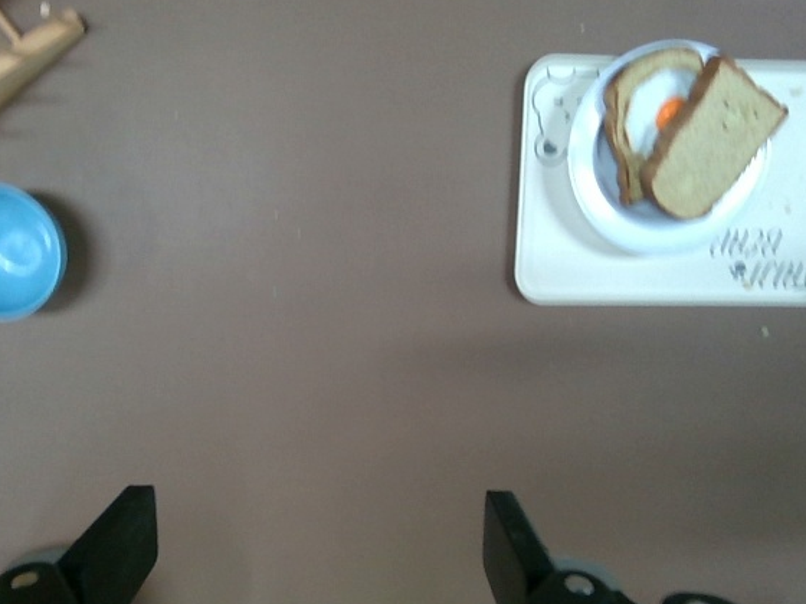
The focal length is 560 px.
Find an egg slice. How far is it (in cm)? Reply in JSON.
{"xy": [658, 98], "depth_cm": 56.4}
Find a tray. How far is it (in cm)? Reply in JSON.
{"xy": [757, 263], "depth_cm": 65.0}
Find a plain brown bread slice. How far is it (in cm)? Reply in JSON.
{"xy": [728, 117], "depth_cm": 55.0}
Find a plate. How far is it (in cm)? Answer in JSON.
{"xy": [638, 227], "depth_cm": 63.6}
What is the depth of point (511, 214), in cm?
63.2
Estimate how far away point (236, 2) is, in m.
0.586
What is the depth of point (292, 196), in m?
0.617
